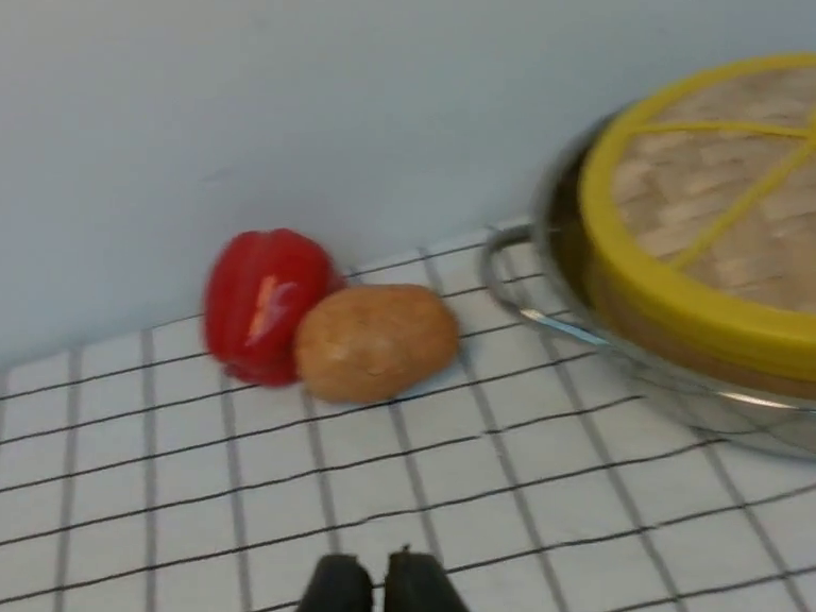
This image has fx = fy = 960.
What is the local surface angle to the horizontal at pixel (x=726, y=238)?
~11°
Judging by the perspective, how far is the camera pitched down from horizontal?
~41°
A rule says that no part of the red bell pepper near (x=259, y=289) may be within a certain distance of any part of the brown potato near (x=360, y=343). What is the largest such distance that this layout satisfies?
~1.2 cm
